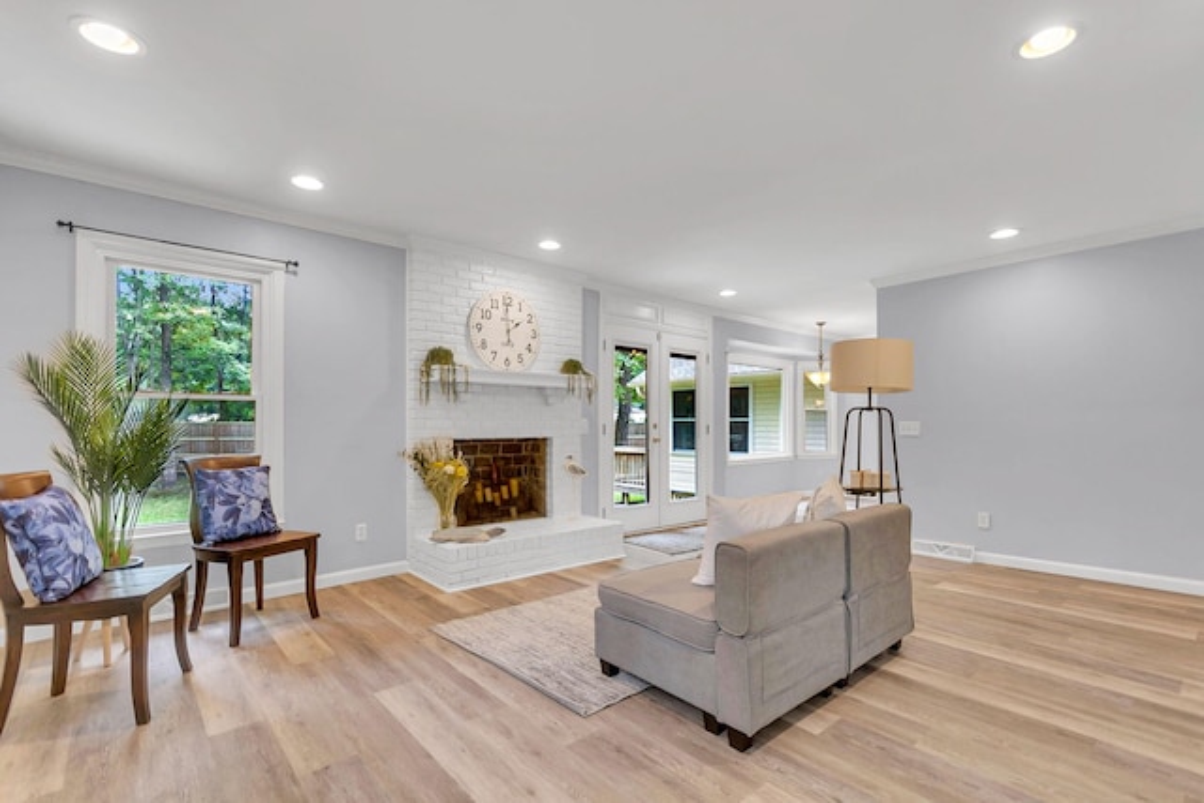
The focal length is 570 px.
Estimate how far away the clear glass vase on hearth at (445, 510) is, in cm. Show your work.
Endpoints: (446, 495), (446, 529)
Actual size ≈ 26.2 cm
Apparent size = 529 − 495 = 34 px
Distance from the camera = focal length × actual size ÷ apparent size = 570 × 26.2 ÷ 34 = 439.2 cm
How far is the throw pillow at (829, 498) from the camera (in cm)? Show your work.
Endpoints: (830, 478), (830, 517)
Actual size ≈ 18.7 cm
Apparent size = 517 − 478 = 39 px
Distance from the camera = focal length × actual size ÷ apparent size = 570 × 18.7 ÷ 39 = 273.3 cm
